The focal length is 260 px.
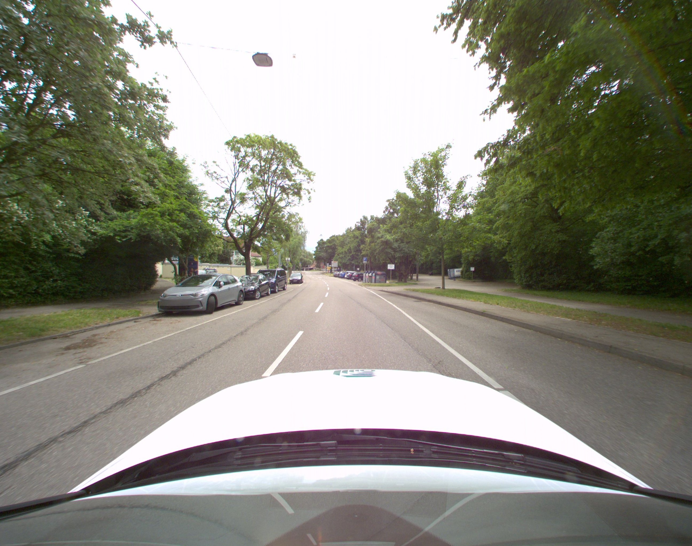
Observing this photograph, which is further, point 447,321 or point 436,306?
point 436,306

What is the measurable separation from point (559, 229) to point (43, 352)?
2441 centimetres

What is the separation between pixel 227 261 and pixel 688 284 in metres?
62.3

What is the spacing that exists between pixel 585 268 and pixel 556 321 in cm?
1426

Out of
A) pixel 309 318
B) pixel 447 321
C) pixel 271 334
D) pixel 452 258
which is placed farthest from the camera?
pixel 452 258

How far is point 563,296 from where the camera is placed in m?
15.4

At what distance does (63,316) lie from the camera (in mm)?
7961

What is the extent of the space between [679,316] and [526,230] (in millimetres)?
11304

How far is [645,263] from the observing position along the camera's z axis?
1353 centimetres

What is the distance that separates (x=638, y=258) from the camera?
44.6ft

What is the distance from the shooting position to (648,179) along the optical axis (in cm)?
789

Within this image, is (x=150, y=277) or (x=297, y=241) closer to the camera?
(x=150, y=277)

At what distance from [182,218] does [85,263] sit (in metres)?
4.51

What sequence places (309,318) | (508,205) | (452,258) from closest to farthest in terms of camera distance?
(309,318) → (508,205) → (452,258)

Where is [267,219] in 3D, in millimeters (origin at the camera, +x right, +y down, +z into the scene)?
(-7242, -4463, 22391)

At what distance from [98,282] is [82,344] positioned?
9210 millimetres

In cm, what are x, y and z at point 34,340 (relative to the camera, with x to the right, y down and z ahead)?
(-717, 156, 588)

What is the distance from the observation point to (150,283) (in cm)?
1574

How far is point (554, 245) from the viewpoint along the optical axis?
52.2 feet

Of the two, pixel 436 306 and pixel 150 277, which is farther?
pixel 150 277

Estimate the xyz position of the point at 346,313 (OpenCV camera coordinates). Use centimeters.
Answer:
(-18, 154, 949)

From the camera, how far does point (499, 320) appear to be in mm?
7901

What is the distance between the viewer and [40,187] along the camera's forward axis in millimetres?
5010
